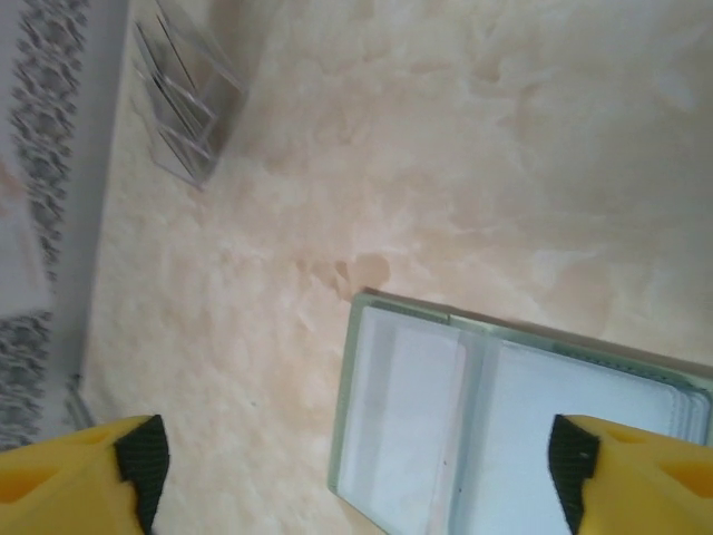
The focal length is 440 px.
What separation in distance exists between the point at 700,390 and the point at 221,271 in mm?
294

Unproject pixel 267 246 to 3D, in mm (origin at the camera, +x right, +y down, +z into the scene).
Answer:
(-58, -17, 289)

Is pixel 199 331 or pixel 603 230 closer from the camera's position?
pixel 603 230

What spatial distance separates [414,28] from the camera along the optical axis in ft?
0.684

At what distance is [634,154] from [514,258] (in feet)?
0.168

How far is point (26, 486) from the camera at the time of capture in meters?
0.066

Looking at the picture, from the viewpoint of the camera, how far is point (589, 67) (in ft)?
0.491

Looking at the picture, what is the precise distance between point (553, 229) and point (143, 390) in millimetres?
425

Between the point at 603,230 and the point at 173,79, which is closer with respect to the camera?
the point at 603,230

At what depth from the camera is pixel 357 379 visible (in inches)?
8.36

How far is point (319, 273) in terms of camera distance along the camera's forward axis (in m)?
0.250

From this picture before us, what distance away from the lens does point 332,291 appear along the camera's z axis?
24.0 centimetres

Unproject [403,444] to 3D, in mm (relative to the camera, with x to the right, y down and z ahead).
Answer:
(21, 76, 193)

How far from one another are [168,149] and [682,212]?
0.318 metres

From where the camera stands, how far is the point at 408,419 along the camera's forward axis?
191 mm

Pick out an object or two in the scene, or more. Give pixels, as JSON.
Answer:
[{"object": "clear slotted rack", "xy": [184, 100]}]

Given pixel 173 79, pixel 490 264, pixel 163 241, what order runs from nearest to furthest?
1. pixel 490 264
2. pixel 173 79
3. pixel 163 241

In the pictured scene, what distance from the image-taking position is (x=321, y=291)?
0.810 ft
